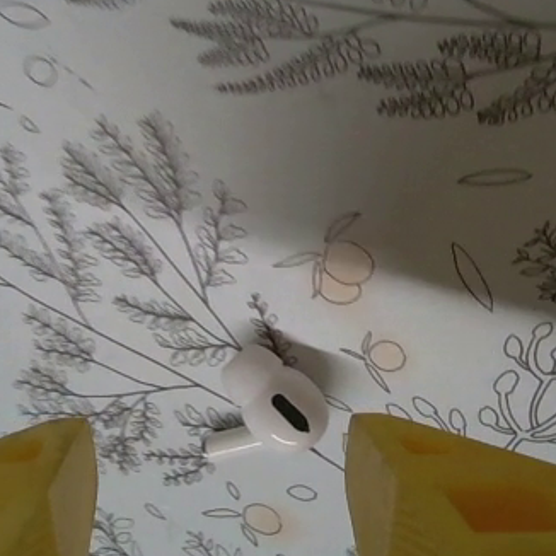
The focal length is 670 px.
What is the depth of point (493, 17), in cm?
10.1
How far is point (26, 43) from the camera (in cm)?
12.9
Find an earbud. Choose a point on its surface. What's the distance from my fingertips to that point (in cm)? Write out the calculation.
Where the fingertips would meet: pixel (221, 446), depth ≈ 9.3 cm
Earbud: pixel (285, 413), depth ≈ 12.7 cm
Forward = object depth − fingertip depth = 12.7 − 9.3 = 3.4 cm
Right of the fingertips ≈ 1.3 cm
Down from the fingertips ≈ 0.7 cm
Distance = √(forward² + right² + down²) = √(3.4² + 1.3² + 0.7²) = 3.7 cm
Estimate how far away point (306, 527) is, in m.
0.148
